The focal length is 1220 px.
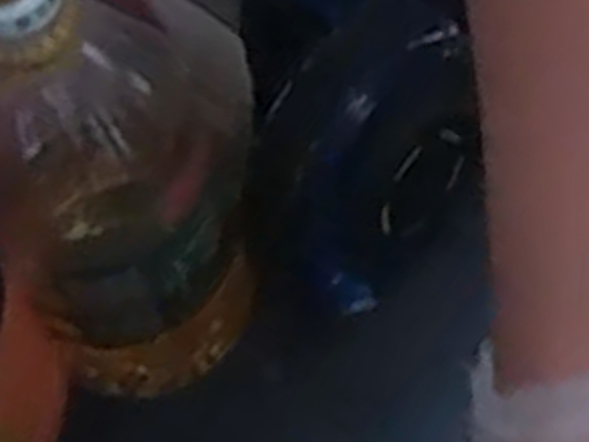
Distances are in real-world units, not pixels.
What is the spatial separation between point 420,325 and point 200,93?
320 millimetres

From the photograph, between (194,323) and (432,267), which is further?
(432,267)

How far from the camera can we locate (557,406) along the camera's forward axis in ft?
0.91

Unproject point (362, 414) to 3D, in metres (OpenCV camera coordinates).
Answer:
(0.052, 0.146, 0.921)

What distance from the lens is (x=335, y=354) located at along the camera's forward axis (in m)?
0.92

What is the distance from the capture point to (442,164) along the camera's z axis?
795 mm

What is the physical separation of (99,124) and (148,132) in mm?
60

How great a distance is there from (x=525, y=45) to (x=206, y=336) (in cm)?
56.2

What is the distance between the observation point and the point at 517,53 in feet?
0.89

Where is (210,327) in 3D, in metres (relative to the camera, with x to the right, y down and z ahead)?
(-0.054, 0.070, 0.806)

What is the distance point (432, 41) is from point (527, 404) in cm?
46.4

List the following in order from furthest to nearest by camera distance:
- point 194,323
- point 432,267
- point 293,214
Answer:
point 432,267 → point 194,323 → point 293,214

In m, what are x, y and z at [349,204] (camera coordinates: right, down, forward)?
(0.034, -0.010, 0.733)

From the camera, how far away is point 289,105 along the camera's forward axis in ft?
2.35

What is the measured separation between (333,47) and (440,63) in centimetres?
6.5

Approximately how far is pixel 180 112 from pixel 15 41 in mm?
102

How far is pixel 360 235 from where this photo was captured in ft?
2.51

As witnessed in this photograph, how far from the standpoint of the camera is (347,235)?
29.50 inches

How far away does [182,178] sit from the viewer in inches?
27.76

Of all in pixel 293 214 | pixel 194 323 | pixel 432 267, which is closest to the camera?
pixel 293 214

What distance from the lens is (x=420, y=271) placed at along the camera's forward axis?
0.94m

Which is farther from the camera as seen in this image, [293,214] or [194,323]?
[194,323]
